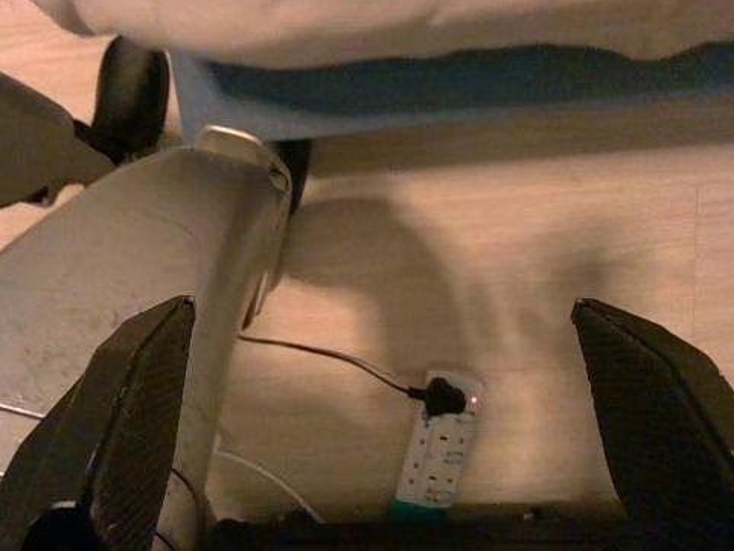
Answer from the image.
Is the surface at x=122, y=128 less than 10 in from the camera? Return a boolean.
False
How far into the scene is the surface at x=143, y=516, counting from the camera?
~3.2 in.
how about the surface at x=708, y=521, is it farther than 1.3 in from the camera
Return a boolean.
True
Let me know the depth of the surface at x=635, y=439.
~3.7 in.
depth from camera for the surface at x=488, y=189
~25.0 in.
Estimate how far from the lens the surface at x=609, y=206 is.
~25.3 in.
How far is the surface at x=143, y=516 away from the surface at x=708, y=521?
~2.8 in.
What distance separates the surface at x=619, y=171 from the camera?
~24.9 in.
